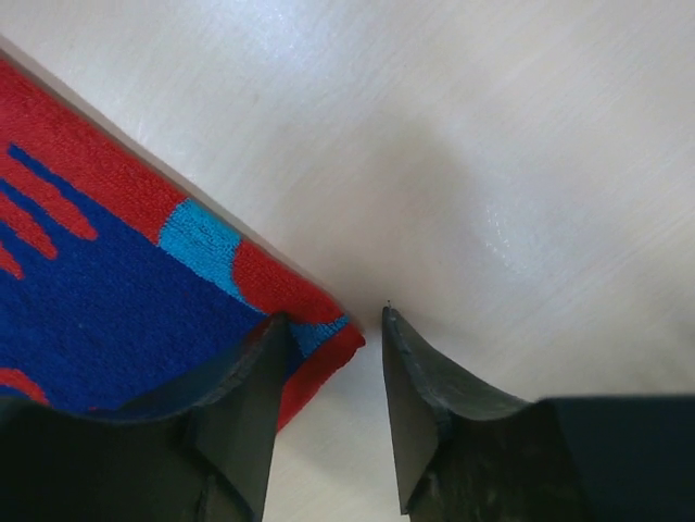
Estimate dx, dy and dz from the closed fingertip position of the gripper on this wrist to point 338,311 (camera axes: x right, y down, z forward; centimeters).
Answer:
(0.1, -0.3, 0.2)

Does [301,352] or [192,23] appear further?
[301,352]

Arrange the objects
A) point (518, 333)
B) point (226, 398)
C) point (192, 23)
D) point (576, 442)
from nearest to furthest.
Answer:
point (576, 442)
point (226, 398)
point (192, 23)
point (518, 333)

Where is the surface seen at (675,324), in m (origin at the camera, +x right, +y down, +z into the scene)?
(0.111, 0.020, 0.144)

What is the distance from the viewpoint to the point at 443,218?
140 millimetres

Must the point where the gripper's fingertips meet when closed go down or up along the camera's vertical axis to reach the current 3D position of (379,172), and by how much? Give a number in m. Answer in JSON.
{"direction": "up", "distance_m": 0.049}

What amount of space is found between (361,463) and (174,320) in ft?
0.307

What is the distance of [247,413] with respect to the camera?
0.289ft

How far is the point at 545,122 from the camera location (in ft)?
0.421

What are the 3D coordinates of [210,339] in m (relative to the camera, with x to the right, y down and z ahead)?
(-0.052, 0.028, 0.158)

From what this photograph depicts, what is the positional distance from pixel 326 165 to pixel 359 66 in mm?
31

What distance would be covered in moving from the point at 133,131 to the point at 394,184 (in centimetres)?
8.8

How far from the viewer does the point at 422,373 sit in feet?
0.293

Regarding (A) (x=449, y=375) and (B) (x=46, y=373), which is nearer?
(A) (x=449, y=375)

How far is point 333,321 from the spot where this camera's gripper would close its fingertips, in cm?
0.3

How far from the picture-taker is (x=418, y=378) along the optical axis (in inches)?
3.39

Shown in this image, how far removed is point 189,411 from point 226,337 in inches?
3.78

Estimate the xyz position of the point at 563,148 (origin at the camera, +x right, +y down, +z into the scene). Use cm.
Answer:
(6.5, -3.5, 13.0)

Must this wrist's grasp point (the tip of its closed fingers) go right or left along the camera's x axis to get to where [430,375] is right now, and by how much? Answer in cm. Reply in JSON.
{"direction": "right", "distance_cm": 2.2}

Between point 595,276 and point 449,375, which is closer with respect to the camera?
point 449,375

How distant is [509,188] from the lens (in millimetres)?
135

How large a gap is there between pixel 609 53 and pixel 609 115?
1.7 cm

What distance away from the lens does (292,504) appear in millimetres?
185

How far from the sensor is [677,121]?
4.92 inches

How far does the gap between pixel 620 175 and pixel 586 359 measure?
0.064 m

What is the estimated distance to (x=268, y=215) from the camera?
0.145 meters

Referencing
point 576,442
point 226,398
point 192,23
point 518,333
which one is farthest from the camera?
point 518,333
